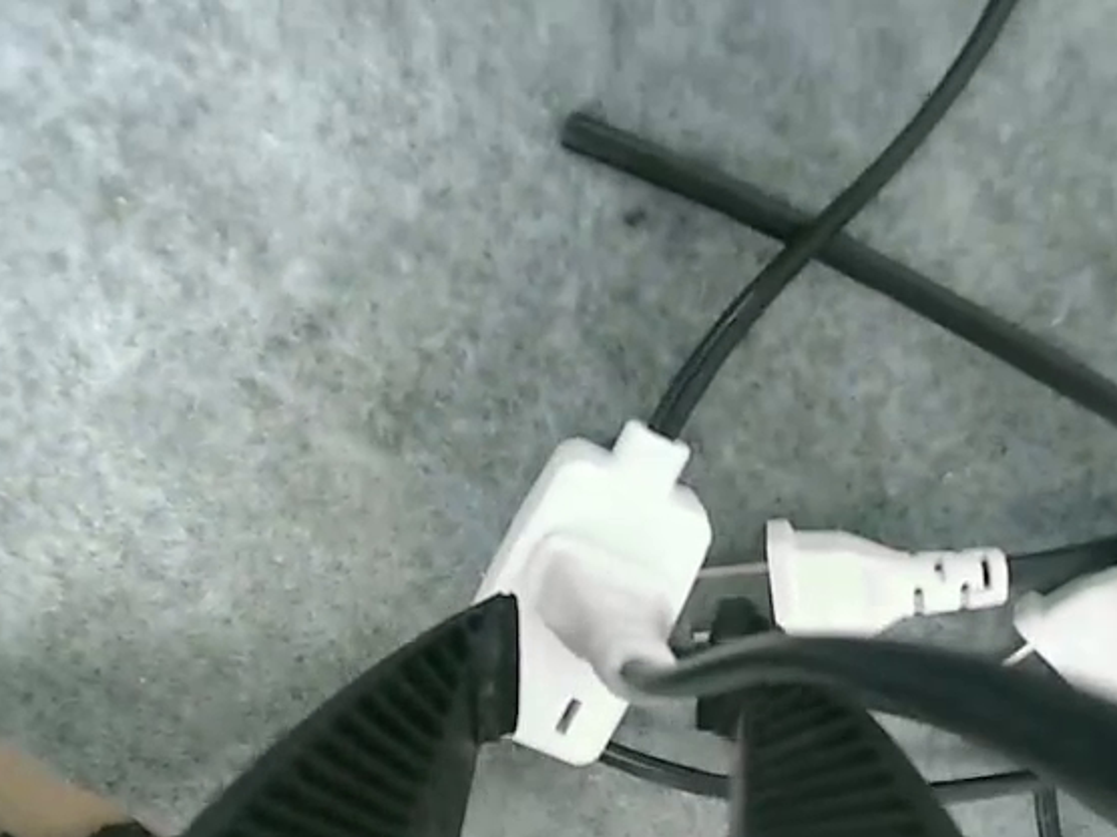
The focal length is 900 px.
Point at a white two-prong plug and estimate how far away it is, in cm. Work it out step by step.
Position in the image: (868, 575)
Edge pixels: (768, 575), (1009, 585)
Size in the image = √((1009 - 768)² + (585 - 575)²) = 241 px
Actual size ≈ 4.1 cm
Distance from the camera = focal length × actual size / size in the image = 900 × 4.1 / 241 = 15.3 cm
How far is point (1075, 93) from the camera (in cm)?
13.5
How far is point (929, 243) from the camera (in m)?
0.143
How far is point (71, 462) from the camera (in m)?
0.156
